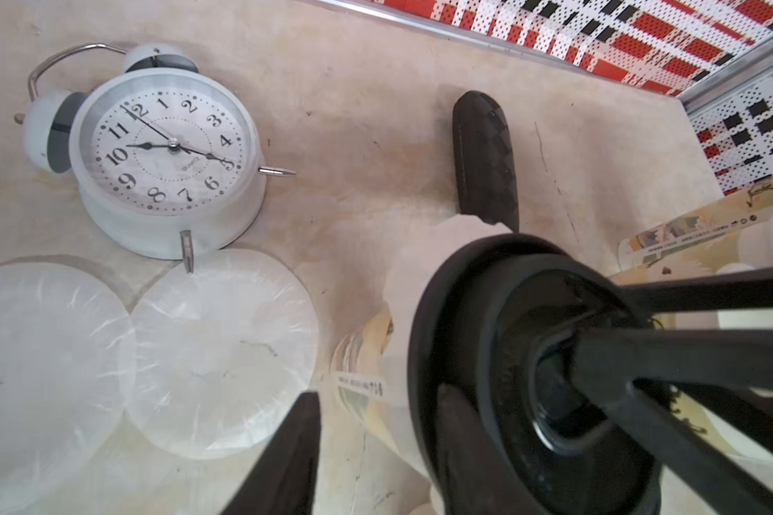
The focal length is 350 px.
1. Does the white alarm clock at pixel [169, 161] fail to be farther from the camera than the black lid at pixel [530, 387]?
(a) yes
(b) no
(b)
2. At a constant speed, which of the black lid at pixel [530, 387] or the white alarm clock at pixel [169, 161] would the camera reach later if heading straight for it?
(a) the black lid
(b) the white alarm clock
(b)
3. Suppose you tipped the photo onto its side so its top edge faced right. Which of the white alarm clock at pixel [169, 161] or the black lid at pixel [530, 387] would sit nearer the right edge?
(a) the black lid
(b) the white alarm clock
(b)
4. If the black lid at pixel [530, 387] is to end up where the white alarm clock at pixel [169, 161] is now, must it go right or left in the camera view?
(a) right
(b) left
(b)
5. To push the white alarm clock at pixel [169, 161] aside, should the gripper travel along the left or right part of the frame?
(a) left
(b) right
(a)
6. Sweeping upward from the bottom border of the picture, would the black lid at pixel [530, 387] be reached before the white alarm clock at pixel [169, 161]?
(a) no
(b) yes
(b)
